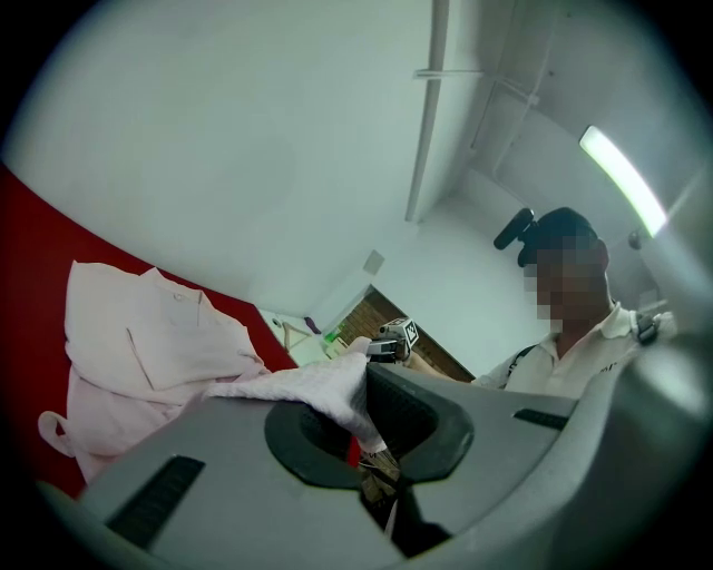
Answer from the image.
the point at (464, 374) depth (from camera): 4.6 feet
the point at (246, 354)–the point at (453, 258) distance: 5.9 feet
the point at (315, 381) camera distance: 0.3 feet
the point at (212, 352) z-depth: 1.0 feet
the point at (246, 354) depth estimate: 1.4 feet
